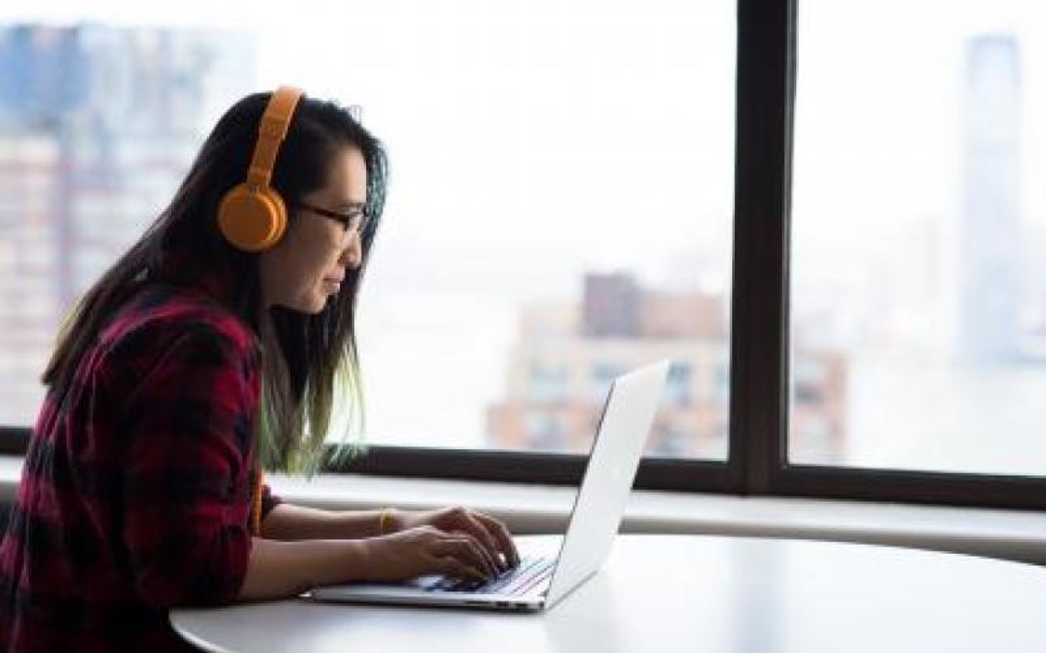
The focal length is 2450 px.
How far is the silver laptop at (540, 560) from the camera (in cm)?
230.6
